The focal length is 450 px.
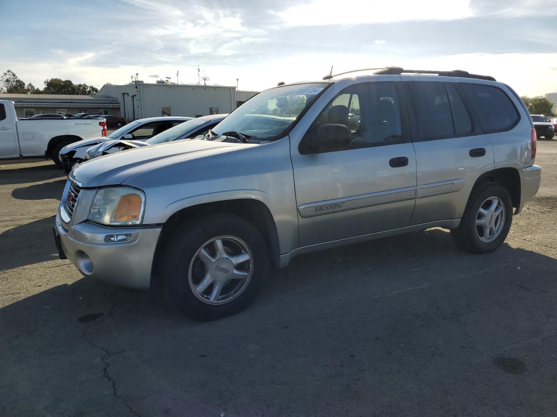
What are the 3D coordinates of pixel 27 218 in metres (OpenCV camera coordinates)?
(-3.90, 0.15, 7.00)

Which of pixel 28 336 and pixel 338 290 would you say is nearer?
pixel 28 336

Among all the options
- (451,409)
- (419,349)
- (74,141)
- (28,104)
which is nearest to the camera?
(451,409)

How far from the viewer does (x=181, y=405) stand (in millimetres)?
2529

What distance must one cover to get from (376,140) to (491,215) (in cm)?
183

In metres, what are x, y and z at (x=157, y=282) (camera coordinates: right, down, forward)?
(-1.11, 0.68, 4.14)

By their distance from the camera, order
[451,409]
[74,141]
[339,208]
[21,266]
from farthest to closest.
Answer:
1. [74,141]
2. [21,266]
3. [339,208]
4. [451,409]

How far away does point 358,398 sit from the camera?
2588 mm

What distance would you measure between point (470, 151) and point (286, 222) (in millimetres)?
2257

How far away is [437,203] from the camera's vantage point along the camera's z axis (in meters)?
4.51

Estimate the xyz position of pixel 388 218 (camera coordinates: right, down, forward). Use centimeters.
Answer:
(103, 9, 423)

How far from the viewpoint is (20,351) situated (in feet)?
10.2

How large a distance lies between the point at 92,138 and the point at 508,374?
11245 mm

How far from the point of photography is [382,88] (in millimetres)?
4273

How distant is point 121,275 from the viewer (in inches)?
125

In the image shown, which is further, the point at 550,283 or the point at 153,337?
the point at 550,283

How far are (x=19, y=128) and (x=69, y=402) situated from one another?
40.8 ft

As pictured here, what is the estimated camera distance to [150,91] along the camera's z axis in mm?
40031

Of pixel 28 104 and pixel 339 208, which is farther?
pixel 28 104

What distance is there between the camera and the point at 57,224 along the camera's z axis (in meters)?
3.77

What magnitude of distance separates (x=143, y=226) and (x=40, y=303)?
149cm

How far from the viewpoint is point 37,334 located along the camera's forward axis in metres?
3.33

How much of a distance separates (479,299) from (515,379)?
1.24 m
